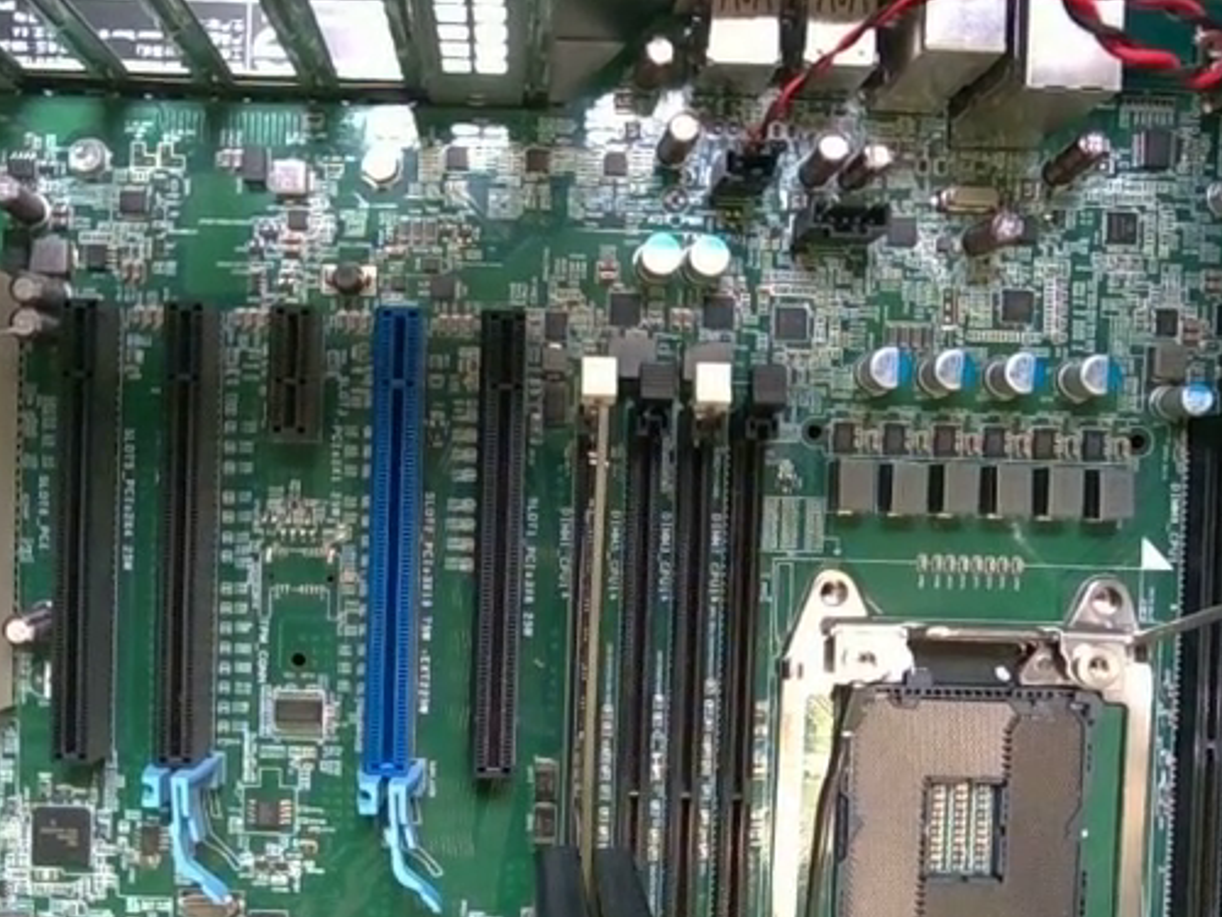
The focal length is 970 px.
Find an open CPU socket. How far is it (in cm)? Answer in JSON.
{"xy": [954, 808], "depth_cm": 19.4}
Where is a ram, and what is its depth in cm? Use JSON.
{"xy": [582, 627], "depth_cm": 19.3}
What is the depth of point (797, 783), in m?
0.20
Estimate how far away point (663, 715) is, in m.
0.19
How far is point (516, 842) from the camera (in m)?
0.20
